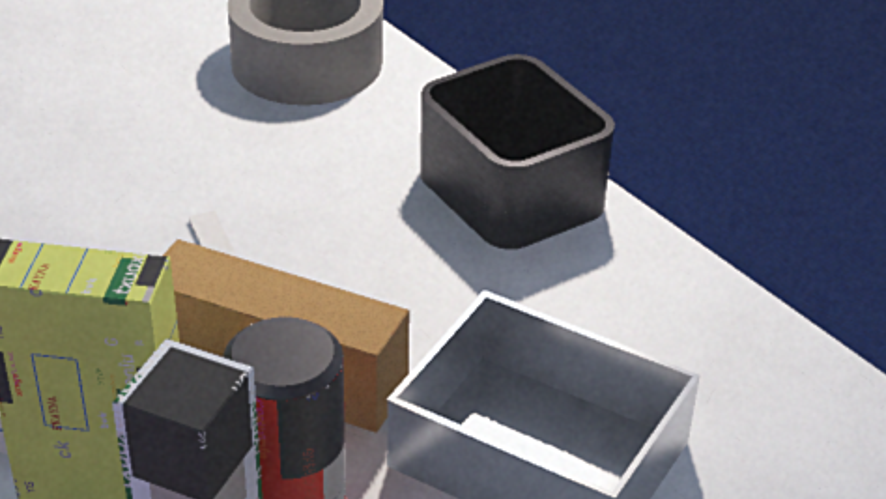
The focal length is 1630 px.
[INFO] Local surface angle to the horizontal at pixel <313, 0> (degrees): 90 deg
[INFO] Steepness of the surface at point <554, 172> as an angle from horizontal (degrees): 90 deg
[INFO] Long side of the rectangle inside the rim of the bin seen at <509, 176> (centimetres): 9cm
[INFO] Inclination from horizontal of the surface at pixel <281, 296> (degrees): 0 deg
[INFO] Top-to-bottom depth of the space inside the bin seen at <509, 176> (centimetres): 6cm
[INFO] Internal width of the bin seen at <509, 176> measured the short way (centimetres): 8cm
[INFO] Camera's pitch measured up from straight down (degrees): 51 deg
